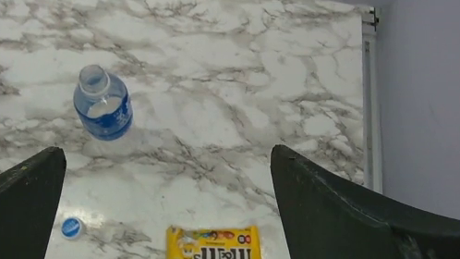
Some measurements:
To line the bottle at x=101, y=94 up vertically with the yellow candy pack at x=228, y=252 in the picture, must the bottle at x=101, y=94 slide to the left? -> No
In the horizontal range covered by the yellow candy pack at x=228, y=252 and the blue cap at x=72, y=224, is the blue cap at x=72, y=224 at the left or right end? -> Left
Would the bottle at x=101, y=94 survive a crop that discards the right half of the image? -> Yes
Counting pixel rows from the top of the image, which of the yellow candy pack at x=228, y=252 or the bottle at x=101, y=94 has the lower row index? -> The bottle
If this photo were printed as a transparency, would the blue cap at x=72, y=224 appear on the left or right when viewed face-up? -> Left
